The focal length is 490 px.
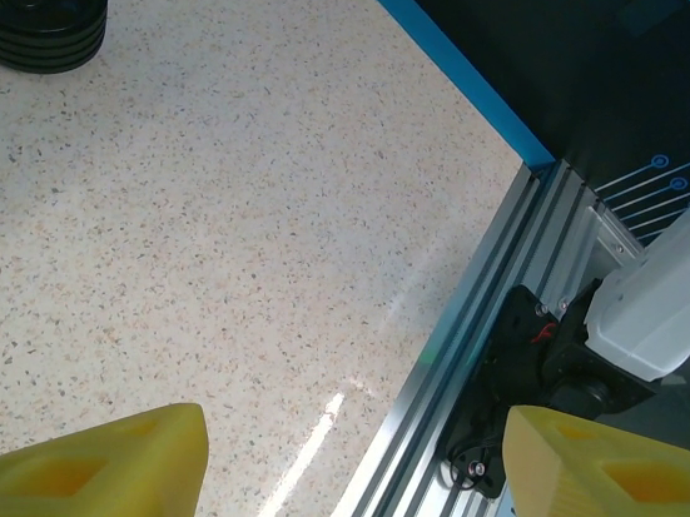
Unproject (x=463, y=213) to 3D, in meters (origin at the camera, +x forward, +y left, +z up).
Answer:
(0.499, -0.122, 0.046)

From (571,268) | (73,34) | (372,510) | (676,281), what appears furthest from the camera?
(571,268)

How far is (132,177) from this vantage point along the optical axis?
346mm

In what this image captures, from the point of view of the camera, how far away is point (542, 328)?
18.87 inches

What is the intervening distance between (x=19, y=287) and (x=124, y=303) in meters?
0.060

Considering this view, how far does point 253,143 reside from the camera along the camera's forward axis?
1.319 ft

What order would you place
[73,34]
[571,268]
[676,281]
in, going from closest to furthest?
[676,281] → [73,34] → [571,268]

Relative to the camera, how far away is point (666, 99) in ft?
1.671

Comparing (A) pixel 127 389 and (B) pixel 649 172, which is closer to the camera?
(A) pixel 127 389

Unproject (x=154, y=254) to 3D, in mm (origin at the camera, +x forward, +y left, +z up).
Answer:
(338, 132, 3)

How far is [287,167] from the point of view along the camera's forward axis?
41.2 centimetres

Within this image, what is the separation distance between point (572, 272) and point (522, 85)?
0.757 ft

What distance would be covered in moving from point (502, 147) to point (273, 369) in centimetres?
37.7

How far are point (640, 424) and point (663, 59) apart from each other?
15.29 inches

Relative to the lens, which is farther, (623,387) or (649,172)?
(649,172)

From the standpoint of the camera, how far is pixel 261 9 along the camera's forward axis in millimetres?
447

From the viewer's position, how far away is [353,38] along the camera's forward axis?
49.4 centimetres

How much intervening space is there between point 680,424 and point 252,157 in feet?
1.869

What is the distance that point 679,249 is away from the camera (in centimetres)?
26.5

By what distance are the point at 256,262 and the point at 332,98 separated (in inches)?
7.26

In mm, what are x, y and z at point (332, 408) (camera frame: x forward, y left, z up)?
(370, 10, -113)

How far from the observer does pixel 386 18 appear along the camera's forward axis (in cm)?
52.8

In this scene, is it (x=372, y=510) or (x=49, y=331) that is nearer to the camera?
(x=49, y=331)
